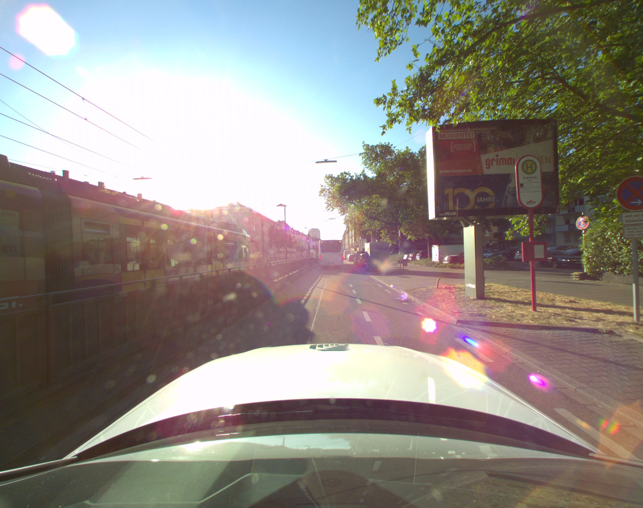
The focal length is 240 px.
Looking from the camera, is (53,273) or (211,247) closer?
(53,273)

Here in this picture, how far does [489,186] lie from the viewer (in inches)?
293

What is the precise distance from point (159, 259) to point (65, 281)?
2730 mm

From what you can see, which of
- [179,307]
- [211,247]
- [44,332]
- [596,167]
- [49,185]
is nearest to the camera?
[44,332]

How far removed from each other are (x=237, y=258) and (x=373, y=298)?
28.8 ft

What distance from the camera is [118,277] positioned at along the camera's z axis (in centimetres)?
618

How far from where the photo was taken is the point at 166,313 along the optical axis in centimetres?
418

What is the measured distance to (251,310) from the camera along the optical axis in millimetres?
6612

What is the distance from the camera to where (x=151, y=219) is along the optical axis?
7.42m

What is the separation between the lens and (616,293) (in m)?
7.55

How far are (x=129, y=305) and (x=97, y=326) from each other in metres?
0.44

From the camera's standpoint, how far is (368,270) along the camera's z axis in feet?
68.7

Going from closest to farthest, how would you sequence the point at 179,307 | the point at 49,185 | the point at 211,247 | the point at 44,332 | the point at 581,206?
the point at 44,332 → the point at 179,307 → the point at 49,185 → the point at 211,247 → the point at 581,206

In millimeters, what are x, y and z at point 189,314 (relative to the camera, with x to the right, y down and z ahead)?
(-2718, 1205, 4779)

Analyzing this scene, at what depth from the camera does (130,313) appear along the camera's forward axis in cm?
344

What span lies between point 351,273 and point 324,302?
11535mm

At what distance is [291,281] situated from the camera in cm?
1301

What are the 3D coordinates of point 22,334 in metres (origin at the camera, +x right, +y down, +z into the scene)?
(-2.86, 0.77, 2.26)

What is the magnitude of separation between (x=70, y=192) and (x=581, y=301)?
1266 cm

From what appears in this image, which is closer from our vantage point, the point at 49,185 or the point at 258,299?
the point at 49,185

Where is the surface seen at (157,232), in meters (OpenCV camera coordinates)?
(-5.33, -0.63, 7.59)

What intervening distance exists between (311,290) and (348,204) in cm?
2571

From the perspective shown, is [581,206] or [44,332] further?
[581,206]
